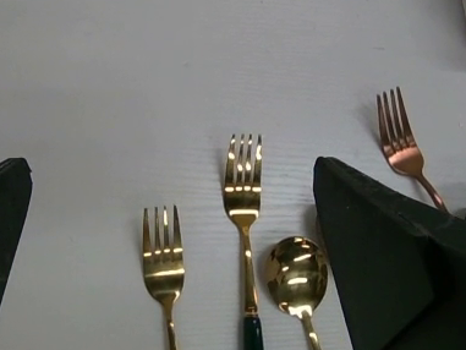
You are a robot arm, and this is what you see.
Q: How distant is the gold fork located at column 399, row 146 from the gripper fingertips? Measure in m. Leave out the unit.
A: 0.239
